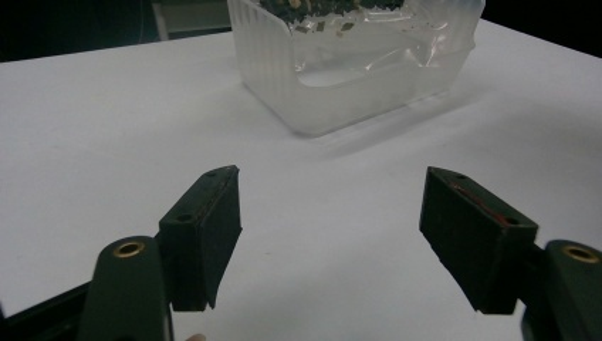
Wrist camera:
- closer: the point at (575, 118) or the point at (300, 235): the point at (300, 235)
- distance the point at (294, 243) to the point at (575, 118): 13.5 in
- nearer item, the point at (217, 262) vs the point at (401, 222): the point at (217, 262)
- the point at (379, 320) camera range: 6.4 in
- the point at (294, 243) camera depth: 7.6 in
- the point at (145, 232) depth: 7.6 in
